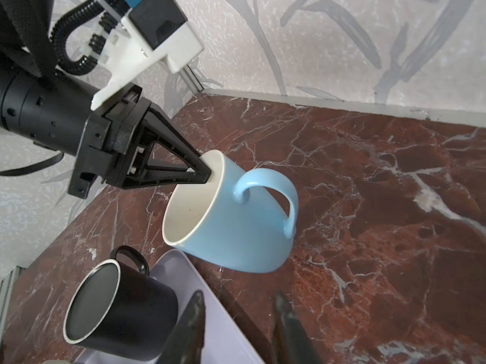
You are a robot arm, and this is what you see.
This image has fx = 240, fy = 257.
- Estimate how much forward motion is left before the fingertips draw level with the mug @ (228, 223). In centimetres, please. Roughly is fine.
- 8 centimetres.
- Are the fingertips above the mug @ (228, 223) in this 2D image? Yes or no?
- No.
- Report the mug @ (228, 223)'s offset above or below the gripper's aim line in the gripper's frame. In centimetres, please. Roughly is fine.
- Down by 3 centimetres.
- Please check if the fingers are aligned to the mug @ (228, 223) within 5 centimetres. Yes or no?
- Yes.
